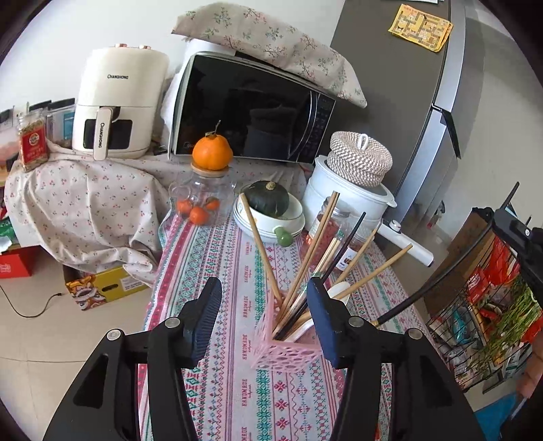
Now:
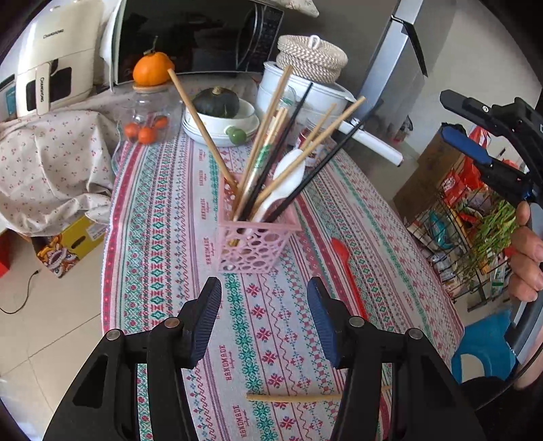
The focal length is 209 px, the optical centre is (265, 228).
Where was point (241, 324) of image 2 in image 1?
[264, 413]
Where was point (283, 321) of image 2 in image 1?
[301, 415]
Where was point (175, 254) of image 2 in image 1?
[215, 345]
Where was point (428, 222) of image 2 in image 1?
[450, 319]
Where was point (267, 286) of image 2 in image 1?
[293, 384]
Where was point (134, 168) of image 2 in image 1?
[183, 249]
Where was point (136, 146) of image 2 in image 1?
[187, 223]
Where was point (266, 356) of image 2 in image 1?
[281, 439]
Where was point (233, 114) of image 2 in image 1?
[282, 212]
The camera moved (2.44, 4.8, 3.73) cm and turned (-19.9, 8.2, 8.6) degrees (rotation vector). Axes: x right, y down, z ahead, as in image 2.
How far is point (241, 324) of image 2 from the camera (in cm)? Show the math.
In image 1: (264, 413)
Lens distortion: too large to triangulate
Depth ≈ 22.2 cm
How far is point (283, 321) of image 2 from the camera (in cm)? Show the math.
In image 1: (301, 415)
Lens distortion: too large to triangulate
Depth ≈ 23.6 cm
